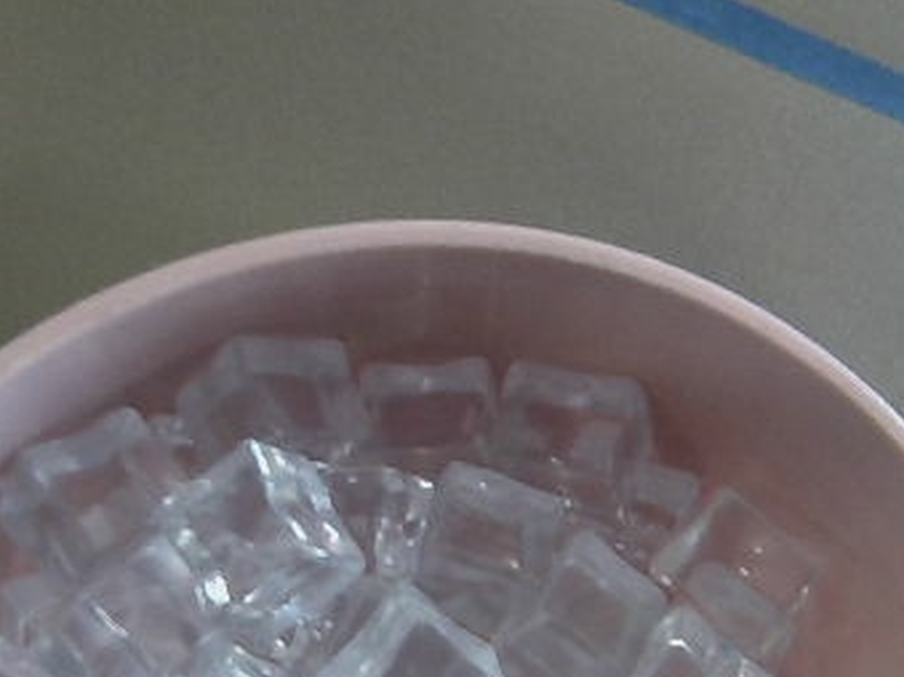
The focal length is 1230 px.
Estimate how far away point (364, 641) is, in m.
0.208
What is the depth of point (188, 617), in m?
0.202
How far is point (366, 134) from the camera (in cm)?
25.9
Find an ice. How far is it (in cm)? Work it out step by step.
Pixel: (76, 494)
Endpoints: (17, 541), (152, 433)
Size in pixels = √((152 - 17)² + (541 - 433)²) = 173 px
True size ≈ 2.9 cm
Depth = focal length · true size / size in pixels = 1230 · 2.9 / 173 = 20.6 cm
